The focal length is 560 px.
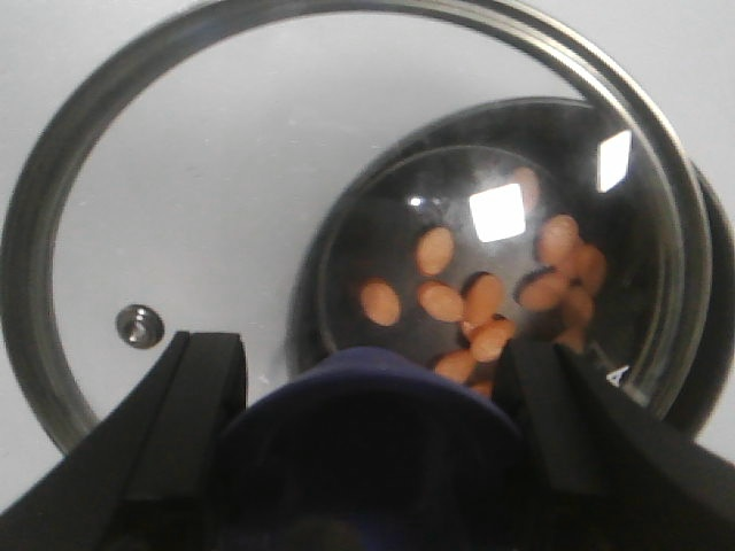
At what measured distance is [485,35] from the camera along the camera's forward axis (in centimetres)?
19.4

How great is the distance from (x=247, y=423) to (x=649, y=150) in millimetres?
183

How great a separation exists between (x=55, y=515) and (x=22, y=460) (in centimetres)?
26.1

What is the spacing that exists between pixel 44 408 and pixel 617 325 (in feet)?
0.79

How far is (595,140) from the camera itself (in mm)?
249

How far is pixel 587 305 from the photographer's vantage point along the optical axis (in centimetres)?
29.4

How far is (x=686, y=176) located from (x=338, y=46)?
0.533 ft

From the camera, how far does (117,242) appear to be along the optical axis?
10.73 inches

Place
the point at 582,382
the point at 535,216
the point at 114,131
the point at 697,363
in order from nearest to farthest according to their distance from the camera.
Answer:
the point at 582,382, the point at 697,363, the point at 114,131, the point at 535,216

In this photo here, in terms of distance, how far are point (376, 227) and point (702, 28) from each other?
0.660ft

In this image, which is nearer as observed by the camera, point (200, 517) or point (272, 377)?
point (200, 517)

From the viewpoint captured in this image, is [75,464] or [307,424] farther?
[307,424]

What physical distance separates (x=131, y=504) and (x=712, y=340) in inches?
8.89

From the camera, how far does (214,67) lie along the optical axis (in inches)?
10.57

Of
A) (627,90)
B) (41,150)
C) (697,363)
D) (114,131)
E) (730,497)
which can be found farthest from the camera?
(114,131)

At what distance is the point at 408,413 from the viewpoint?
3.84 inches

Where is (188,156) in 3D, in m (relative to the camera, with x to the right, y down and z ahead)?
(-0.086, -0.045, 0.272)

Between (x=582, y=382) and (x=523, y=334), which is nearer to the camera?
(x=582, y=382)

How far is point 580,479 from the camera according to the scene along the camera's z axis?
8.0 cm

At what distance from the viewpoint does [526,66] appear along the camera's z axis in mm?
285

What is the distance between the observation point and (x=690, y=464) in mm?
74

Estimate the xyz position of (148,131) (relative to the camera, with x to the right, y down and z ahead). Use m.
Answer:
(-0.104, -0.056, 0.268)

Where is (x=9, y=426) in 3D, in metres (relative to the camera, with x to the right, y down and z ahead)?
(-0.174, 0.086, 0.276)
